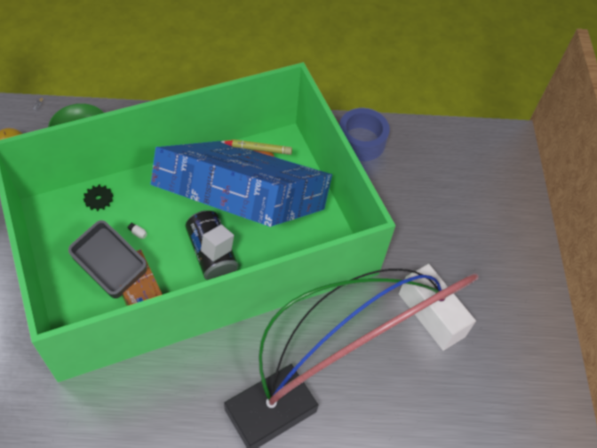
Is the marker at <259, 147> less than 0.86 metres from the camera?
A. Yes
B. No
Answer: B
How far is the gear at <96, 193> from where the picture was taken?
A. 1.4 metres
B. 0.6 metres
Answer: A
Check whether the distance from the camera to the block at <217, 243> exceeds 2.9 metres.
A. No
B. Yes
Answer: A
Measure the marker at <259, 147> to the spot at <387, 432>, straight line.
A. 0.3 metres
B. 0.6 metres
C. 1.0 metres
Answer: B
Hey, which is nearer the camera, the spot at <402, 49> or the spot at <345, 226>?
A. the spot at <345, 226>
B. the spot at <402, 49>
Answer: A
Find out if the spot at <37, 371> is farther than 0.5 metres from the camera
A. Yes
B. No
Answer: A
